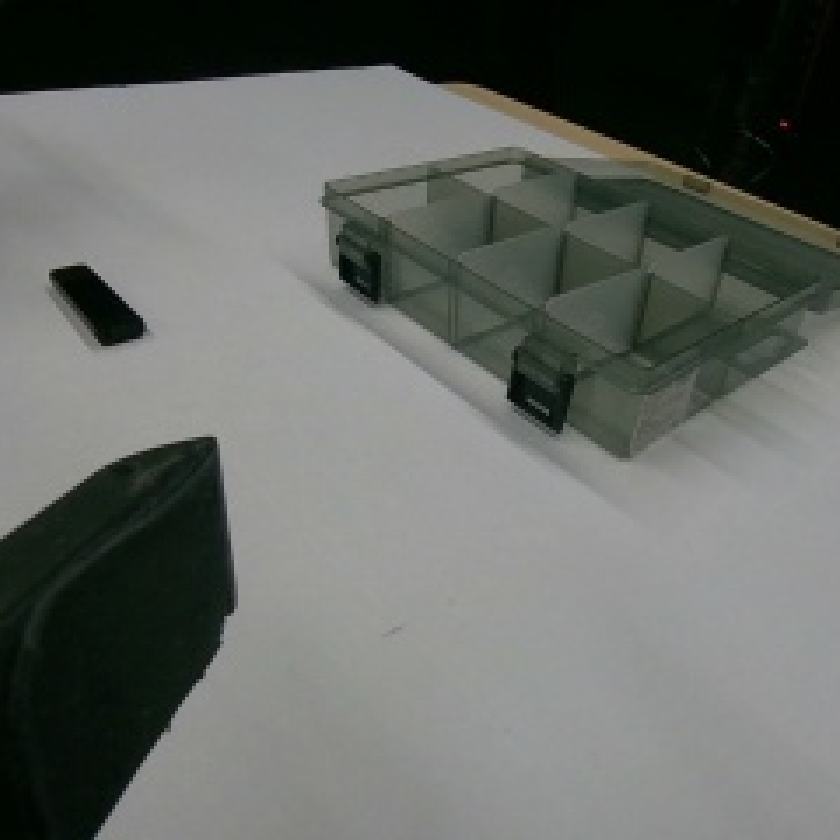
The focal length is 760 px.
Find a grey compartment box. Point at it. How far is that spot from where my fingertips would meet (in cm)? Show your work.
Where the fingertips would meet: at (594, 463), depth ≈ 11.2 cm
Grey compartment box: at (614, 288), depth ≈ 30.5 cm
Ahead = object depth − fingertip depth = 30.5 − 11.2 = 19.3 cm
Right of the fingertips ≈ 2.3 cm
Down from the fingertips ≈ -5.9 cm
Straight-line distance = √(ahead² + right² + down²) = √(19.3² + 2.3² + (-5.9)²) = 20.3 cm
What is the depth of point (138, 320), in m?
0.303
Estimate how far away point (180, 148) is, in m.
0.481
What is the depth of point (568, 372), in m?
0.270
